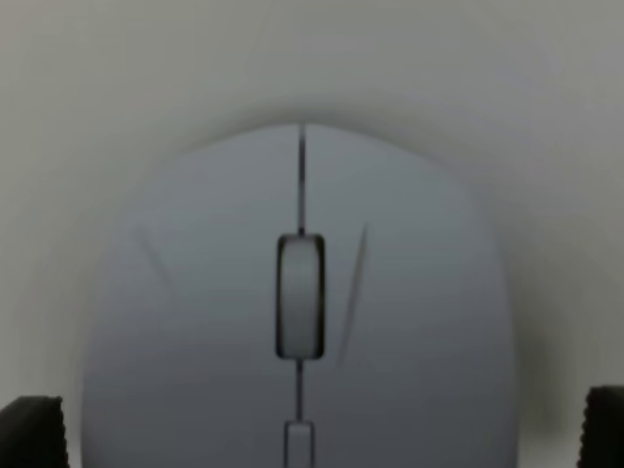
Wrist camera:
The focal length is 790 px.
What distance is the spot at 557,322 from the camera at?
approximately 12.7 centimetres

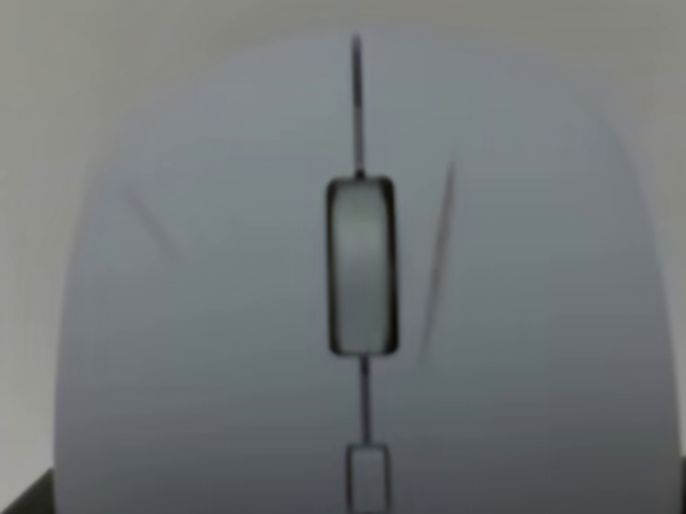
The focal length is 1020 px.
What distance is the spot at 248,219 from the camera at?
approximately 8.7 centimetres

